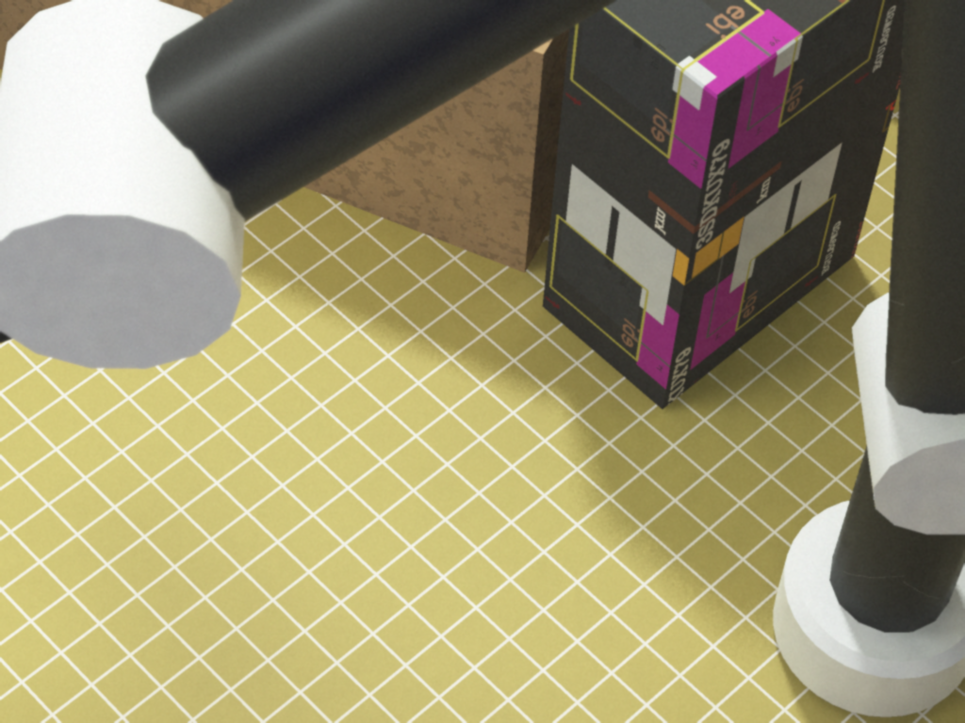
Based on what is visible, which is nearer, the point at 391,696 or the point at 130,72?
the point at 130,72

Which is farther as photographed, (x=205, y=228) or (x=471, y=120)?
(x=471, y=120)

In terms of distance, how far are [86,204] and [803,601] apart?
15.17 inches

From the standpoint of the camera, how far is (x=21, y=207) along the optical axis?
458 millimetres

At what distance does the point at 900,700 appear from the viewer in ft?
2.56

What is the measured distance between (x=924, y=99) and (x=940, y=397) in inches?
4.71

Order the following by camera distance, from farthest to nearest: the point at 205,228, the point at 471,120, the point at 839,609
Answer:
the point at 471,120
the point at 839,609
the point at 205,228

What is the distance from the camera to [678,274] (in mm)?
798

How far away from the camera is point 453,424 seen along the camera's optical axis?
85.4 cm

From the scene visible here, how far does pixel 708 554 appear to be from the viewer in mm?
827

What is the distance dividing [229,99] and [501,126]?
0.37 metres

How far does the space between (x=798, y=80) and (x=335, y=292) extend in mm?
210

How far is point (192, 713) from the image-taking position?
78.5 centimetres

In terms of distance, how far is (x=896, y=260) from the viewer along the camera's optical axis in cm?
63.5

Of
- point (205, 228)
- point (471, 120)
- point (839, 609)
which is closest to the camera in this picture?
point (205, 228)

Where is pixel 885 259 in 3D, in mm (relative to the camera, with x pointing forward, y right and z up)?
(904, 152, 39)

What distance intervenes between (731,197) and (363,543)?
174 millimetres

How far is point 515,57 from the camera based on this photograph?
48.2 centimetres

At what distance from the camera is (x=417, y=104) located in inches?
18.83

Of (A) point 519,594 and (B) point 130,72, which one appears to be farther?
(A) point 519,594

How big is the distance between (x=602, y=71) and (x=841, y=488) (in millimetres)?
183

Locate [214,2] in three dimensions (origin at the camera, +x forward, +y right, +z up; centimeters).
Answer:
(85.1, -9.5, 12.8)

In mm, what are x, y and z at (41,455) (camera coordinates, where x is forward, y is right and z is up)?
(840, -154, -33)
